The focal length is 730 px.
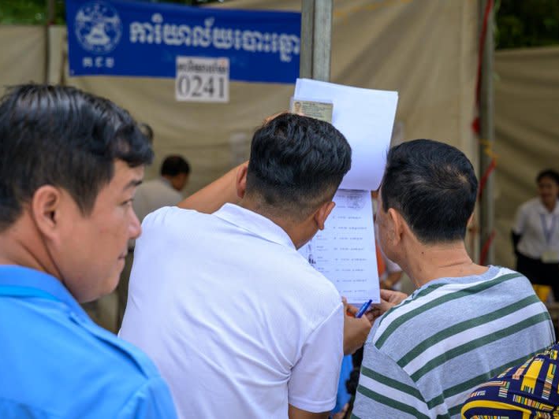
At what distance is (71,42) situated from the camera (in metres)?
4.99

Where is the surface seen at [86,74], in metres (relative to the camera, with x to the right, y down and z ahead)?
(-1.35, -0.95, 5.10)

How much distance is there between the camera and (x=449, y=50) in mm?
4574

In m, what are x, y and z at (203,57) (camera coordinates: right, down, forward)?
(-0.54, -1.09, 5.19)

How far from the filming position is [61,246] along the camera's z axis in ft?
2.93

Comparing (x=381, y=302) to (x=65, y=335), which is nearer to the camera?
(x=65, y=335)

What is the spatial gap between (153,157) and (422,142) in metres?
0.83

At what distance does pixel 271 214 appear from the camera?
1587mm

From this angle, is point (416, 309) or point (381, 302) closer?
point (416, 309)

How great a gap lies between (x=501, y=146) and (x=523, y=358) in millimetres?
6486

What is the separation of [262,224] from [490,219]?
2.90 m

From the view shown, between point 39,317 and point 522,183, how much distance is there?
740 centimetres

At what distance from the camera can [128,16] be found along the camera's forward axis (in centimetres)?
495

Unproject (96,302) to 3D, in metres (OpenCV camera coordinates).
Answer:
(-1.51, 0.77, 6.02)

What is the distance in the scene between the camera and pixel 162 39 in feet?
16.6

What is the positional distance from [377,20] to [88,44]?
1963 millimetres

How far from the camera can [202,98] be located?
545 centimetres

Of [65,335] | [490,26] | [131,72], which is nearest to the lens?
[65,335]

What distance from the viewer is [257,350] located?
4.77ft

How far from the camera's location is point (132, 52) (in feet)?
16.7

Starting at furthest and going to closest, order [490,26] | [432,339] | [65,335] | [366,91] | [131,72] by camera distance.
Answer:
1. [131,72]
2. [490,26]
3. [366,91]
4. [432,339]
5. [65,335]

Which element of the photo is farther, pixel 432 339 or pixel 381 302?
pixel 381 302

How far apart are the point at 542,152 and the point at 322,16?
19.9 ft
